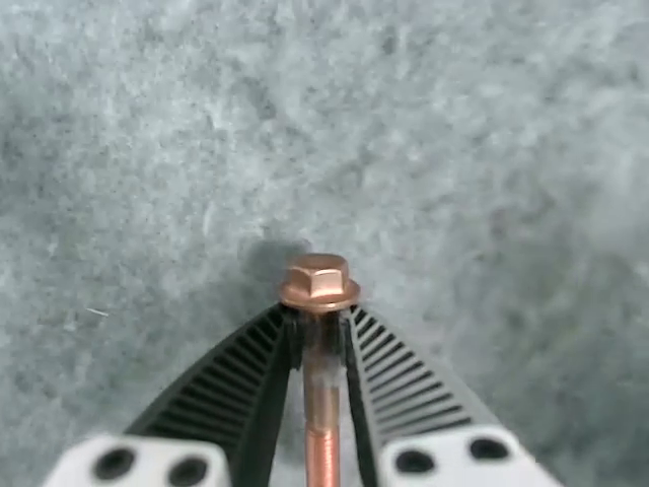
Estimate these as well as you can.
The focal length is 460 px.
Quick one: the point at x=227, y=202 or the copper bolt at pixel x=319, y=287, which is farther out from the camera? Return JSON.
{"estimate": "point at x=227, y=202"}
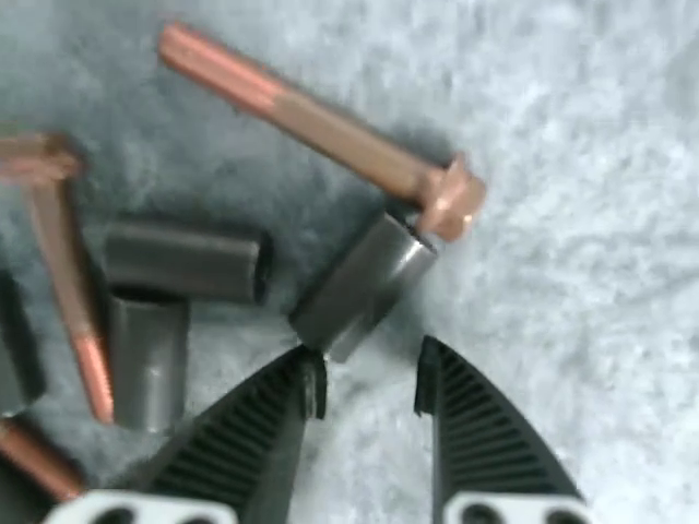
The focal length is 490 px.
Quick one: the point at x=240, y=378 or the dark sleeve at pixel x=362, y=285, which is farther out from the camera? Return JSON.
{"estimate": "point at x=240, y=378"}
